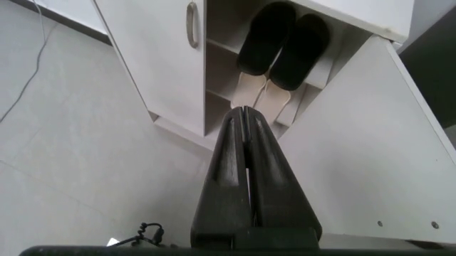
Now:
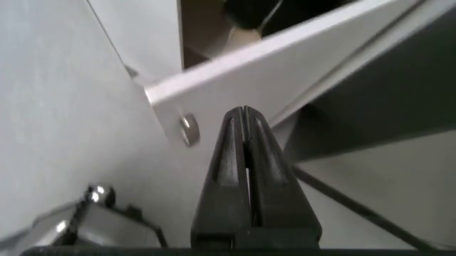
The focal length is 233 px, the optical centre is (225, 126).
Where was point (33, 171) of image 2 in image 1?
[80, 207]
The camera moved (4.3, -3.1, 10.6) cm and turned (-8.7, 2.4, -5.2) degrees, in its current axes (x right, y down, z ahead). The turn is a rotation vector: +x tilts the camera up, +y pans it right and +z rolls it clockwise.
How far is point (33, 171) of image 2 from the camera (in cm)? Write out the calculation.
Match in image 1: (80, 207)
Lens distortion: small
Without the rotation = (80, 207) rotated by (8.7, -2.4, 5.2) degrees = (67, 157)
Disparity in x = 67 − 33 = 34 px
Pixels from centre = 67 − 225 = -158 px
Depth = (focal length × move right − pixels from centre × move ahead) / disparity = (233 × 4.3 − (-158) × 10.6) / 34 = (1001.9 − (-1674.8)) / 34 = 2676.7 / 34 = 78.7 cm
